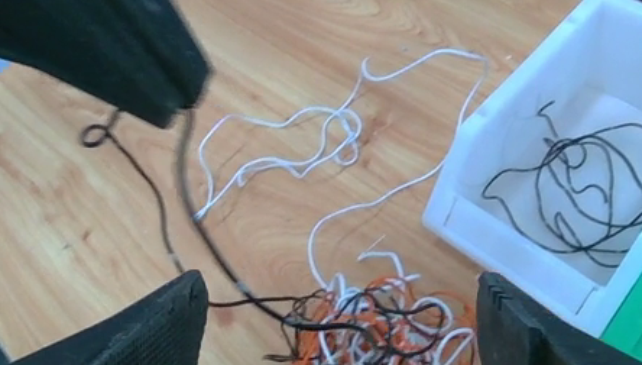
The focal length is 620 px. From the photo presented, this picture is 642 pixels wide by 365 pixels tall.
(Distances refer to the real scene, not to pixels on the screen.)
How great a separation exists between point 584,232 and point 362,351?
0.514 ft

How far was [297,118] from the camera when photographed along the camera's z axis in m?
0.48

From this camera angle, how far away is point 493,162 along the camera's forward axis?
0.39 m

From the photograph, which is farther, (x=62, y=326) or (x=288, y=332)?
(x=62, y=326)

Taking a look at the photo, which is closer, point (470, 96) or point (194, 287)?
point (194, 287)

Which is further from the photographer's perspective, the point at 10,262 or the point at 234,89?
the point at 234,89

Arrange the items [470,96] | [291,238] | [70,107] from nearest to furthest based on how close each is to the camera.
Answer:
[291,238] < [470,96] < [70,107]

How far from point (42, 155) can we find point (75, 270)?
0.389 ft

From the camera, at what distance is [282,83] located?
0.50 m

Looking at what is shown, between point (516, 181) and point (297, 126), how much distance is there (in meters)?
0.17

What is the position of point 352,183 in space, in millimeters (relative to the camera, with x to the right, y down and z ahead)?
(22, 1, 435)

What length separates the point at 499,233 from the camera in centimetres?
34.2

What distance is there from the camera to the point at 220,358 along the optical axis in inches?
15.13

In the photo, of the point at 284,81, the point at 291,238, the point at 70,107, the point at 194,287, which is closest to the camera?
the point at 194,287

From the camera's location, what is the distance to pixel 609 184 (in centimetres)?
38.7

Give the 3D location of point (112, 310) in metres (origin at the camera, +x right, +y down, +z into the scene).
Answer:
(-0.138, 0.085, 0.420)

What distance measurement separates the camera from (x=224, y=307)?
0.40 metres

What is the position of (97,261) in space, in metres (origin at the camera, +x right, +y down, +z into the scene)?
(-0.155, 0.056, 0.444)

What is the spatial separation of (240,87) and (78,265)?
0.595ft

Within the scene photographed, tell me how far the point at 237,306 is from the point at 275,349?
4.0 centimetres

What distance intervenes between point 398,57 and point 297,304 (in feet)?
0.71

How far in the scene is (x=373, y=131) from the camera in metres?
0.46

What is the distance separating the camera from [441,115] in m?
0.45
